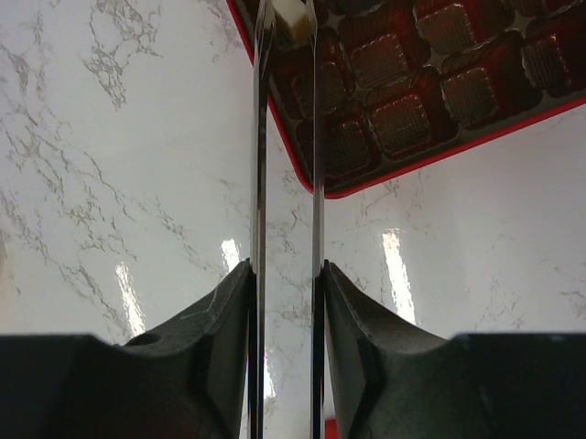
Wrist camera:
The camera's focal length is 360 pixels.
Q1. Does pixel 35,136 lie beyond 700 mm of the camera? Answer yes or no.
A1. no

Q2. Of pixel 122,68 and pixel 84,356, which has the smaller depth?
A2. pixel 84,356

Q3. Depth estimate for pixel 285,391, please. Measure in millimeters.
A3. 287 mm

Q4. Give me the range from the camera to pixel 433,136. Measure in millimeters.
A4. 232 mm

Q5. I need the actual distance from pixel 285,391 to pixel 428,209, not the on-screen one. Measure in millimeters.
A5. 181 mm

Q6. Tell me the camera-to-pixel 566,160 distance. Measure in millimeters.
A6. 228 mm

